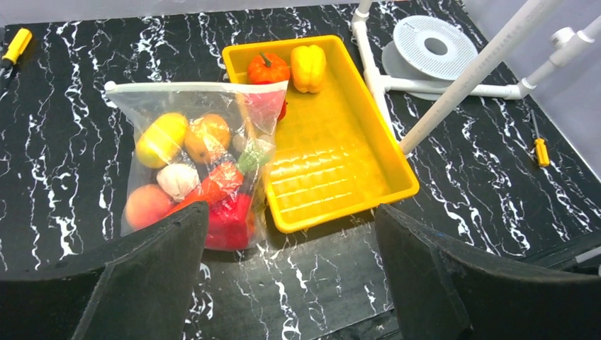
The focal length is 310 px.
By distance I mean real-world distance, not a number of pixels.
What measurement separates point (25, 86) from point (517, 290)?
732 mm

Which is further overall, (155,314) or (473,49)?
(473,49)

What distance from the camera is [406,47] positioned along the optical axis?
0.65m

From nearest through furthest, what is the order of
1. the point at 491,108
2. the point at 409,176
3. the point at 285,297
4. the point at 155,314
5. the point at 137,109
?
the point at 155,314
the point at 137,109
the point at 285,297
the point at 409,176
the point at 491,108

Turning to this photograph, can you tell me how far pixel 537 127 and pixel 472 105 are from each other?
0.16 metres

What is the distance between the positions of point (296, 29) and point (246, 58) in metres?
0.20

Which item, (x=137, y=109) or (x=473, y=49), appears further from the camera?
(x=473, y=49)

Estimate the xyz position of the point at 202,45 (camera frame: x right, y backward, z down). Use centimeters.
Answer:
(-19.8, -65.0, -27.2)

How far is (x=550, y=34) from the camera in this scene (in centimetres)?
72.9

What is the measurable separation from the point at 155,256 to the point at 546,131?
88.1 cm

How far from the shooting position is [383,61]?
716 mm

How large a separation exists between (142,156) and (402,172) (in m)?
0.41

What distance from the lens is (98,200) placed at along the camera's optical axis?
1.544 ft

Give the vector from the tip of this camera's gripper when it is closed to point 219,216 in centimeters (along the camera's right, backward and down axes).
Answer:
(-9.7, -25.5, 3.9)

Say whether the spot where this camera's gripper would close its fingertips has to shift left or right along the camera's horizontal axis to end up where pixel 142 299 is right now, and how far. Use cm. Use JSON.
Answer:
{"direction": "left", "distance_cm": 4.1}

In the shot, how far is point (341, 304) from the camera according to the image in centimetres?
46.0

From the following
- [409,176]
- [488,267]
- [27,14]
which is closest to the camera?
[488,267]

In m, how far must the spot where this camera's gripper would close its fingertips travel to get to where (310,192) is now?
0.39

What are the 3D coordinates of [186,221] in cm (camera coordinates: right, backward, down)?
(-4.3, -12.1, 1.9)

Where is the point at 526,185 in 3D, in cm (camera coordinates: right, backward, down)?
(47.3, -62.0, 2.6)

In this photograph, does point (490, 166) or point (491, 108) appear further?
point (491, 108)

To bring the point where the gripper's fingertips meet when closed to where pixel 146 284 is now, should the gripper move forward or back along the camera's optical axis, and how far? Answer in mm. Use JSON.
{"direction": "back", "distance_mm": 60}

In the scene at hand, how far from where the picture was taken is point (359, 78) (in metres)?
0.59

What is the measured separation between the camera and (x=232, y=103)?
442 millimetres

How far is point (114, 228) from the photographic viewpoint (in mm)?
457

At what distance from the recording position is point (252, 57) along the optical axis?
59.7 centimetres

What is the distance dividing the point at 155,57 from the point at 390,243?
64.1 centimetres
